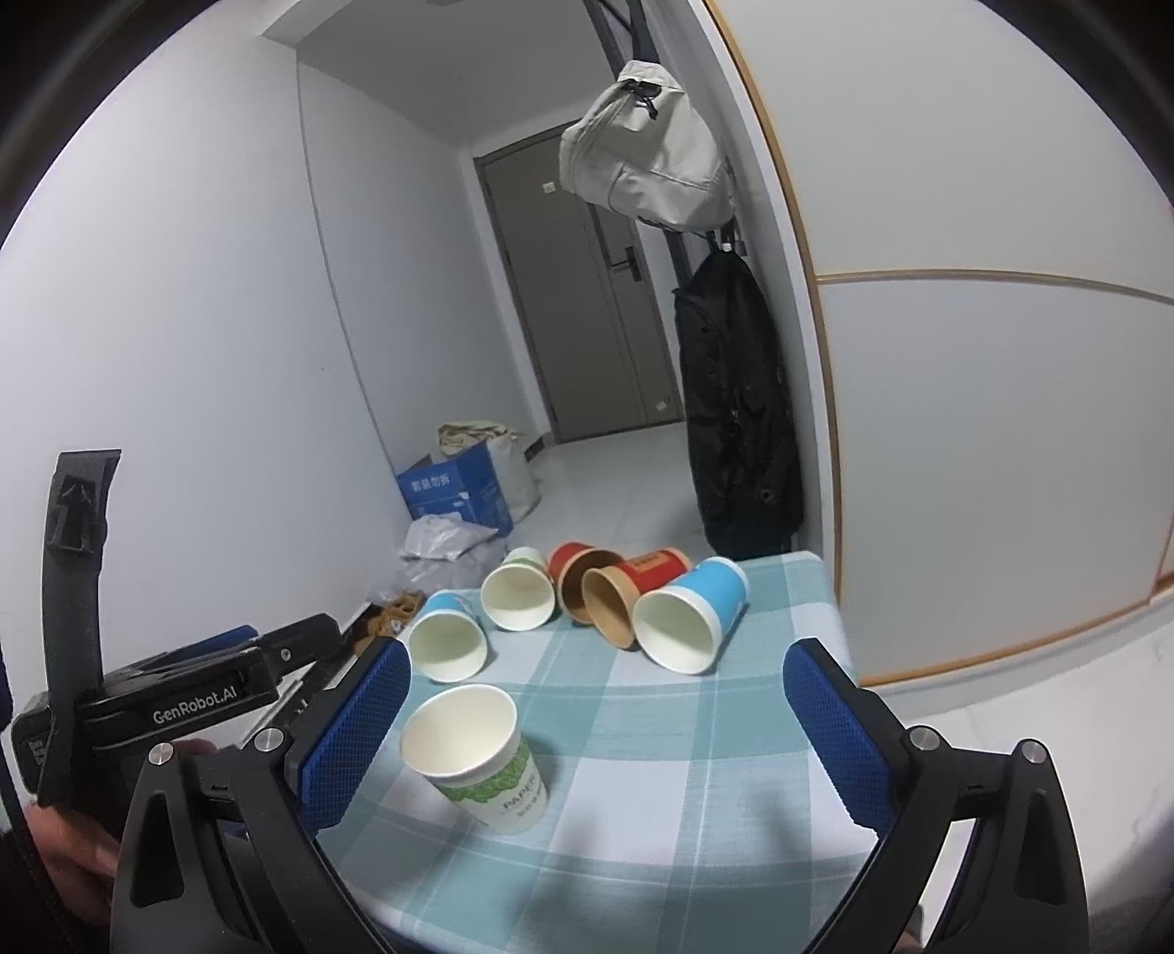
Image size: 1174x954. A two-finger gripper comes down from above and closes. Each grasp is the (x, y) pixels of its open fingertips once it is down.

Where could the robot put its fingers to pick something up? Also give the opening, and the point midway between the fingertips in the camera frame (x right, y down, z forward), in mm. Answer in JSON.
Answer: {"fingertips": [[417, 796], [538, 718]], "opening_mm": 90, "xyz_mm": [-71, 145, 229]}

